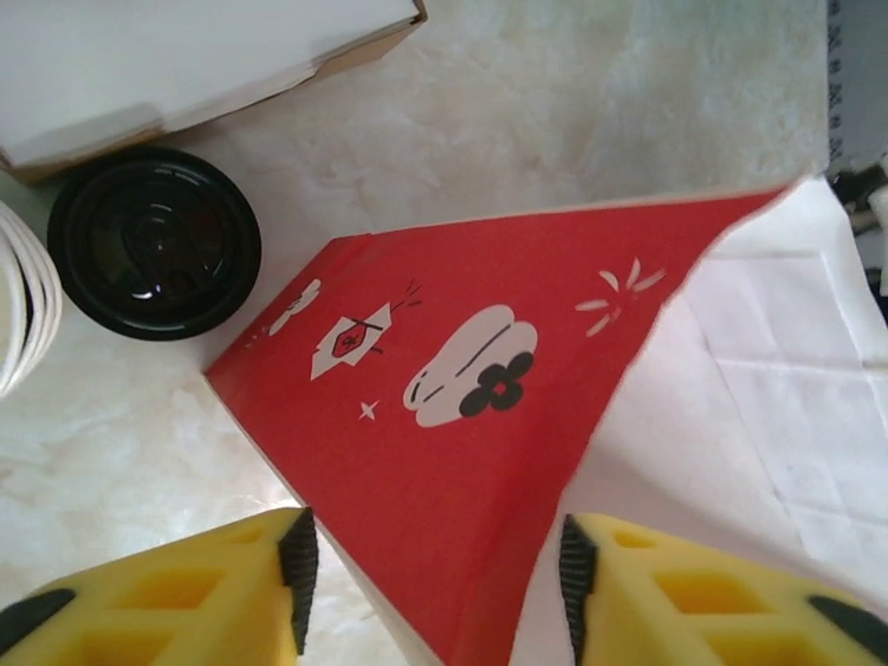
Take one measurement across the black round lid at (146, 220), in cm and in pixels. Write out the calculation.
Physical size ≈ 8.7 cm
Opposite edges: (123, 153), (188, 336)
Size in the image = √((188 − 123)² + (336 − 153)²) = 194 px
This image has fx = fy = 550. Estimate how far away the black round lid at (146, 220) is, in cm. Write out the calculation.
Distance = focal length × physical size / size in the image = 550 × 8.7 / 194 = 24.7 cm
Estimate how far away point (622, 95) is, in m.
0.420
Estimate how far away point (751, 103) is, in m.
0.492
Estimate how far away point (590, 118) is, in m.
0.408
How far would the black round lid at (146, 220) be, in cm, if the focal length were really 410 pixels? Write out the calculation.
Distance = focal length × physical size / size in the image = 410 × 8.7 / 194 = 18.4 cm
